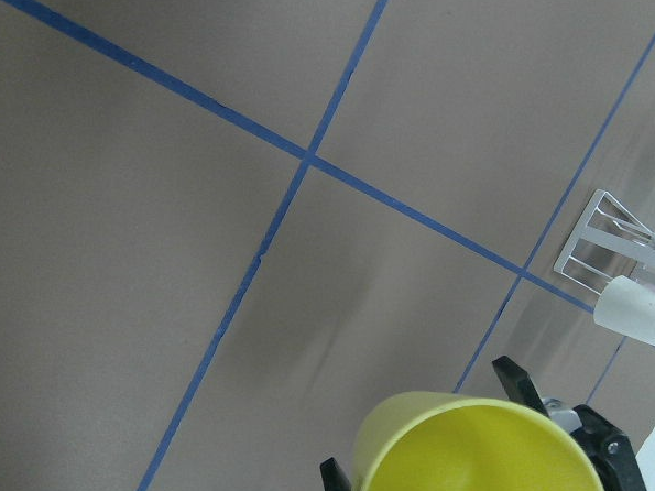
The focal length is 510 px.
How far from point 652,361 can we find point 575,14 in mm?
798

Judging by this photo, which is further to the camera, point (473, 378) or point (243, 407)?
point (473, 378)

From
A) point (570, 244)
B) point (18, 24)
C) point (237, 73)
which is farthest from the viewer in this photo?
point (570, 244)

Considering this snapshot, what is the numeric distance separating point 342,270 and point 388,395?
212mm

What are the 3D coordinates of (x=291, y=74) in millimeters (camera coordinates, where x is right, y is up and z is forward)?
(-31, 145, 435)

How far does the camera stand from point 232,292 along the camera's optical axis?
479 millimetres

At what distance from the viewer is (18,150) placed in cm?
35.0

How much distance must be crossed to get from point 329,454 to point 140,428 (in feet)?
0.826

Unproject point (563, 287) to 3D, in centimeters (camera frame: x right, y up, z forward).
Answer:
(35.8, -6.4, 78.0)

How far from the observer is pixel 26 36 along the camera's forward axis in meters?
0.332

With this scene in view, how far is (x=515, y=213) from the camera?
65.6 centimetres

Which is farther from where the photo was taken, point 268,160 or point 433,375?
point 433,375

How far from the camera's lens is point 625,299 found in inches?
25.99

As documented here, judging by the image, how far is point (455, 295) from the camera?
2.136 feet

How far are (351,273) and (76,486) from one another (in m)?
0.330

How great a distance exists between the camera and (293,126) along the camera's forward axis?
0.453 m

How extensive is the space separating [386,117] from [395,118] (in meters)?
0.011

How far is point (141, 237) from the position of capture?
41.6 cm

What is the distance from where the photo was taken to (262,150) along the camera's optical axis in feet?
1.462

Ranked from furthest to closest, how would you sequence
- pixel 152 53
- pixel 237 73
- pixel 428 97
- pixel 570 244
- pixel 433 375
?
pixel 570 244 > pixel 433 375 > pixel 428 97 > pixel 237 73 > pixel 152 53

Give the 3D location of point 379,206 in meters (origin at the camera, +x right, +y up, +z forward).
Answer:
(0.054, 0.041, 0.536)

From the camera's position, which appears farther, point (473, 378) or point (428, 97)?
point (473, 378)

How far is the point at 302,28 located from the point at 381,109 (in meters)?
0.112
